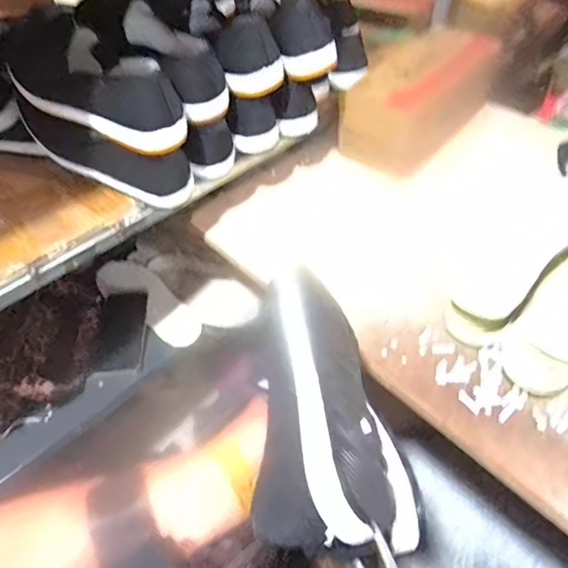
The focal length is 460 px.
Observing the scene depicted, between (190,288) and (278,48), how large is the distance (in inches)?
18.10

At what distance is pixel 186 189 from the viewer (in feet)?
1.92

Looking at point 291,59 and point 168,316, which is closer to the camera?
point 291,59

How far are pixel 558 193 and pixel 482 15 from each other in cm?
54.6

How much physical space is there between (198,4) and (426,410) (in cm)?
60.1

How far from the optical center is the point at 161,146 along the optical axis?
532 mm

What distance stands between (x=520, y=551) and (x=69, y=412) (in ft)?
2.81

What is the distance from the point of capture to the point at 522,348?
511 mm

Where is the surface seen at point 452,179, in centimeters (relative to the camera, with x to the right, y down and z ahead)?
(26.8, -16.6, 73.6)

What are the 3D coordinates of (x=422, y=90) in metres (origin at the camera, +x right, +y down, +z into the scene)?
(0.210, -0.294, 0.707)

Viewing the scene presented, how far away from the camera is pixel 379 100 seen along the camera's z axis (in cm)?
72.3

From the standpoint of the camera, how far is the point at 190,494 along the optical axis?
0.951ft

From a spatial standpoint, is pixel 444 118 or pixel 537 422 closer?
pixel 537 422

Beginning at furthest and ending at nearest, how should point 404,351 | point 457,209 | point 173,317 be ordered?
1. point 173,317
2. point 457,209
3. point 404,351

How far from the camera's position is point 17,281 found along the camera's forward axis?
1.683 ft

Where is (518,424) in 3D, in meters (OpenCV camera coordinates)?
(0.234, 0.140, 0.463)

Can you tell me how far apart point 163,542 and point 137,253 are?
2.375 ft

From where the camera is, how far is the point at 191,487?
0.958ft

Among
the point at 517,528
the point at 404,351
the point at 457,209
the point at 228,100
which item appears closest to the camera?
the point at 404,351

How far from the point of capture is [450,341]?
1.731ft

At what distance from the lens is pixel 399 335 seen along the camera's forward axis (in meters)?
0.54

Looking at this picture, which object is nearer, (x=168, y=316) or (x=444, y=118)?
(x=444, y=118)

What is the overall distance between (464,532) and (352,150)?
764 millimetres
